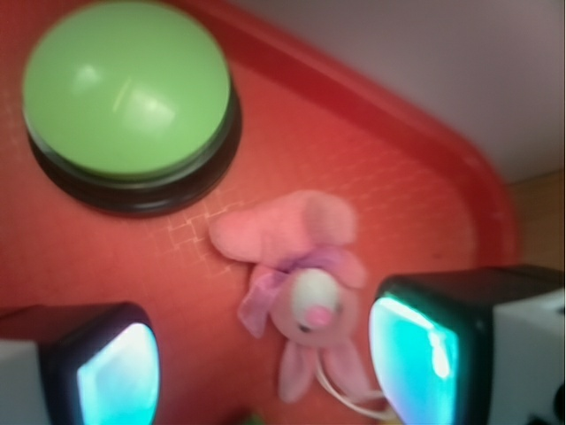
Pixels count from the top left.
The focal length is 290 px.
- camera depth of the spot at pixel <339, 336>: 108 mm
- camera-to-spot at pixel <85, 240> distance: 112 mm
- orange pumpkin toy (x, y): no orange pumpkin toy in view
